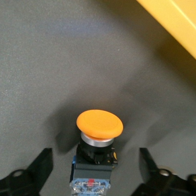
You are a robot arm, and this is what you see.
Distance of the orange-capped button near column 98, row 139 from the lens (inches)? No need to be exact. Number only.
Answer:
5
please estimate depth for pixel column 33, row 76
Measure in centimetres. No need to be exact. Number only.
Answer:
14
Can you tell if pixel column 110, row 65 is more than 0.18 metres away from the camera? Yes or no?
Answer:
No.
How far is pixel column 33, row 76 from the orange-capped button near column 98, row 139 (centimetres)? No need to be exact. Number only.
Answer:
8
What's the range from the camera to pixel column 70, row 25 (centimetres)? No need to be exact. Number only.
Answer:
13
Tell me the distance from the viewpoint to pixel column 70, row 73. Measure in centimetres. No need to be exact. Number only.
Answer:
14
